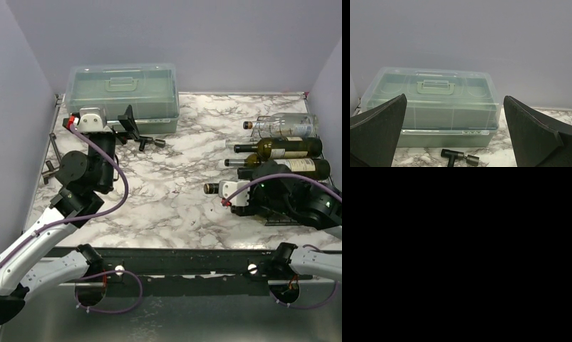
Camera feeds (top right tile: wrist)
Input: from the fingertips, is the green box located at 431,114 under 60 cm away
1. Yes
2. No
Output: 1.
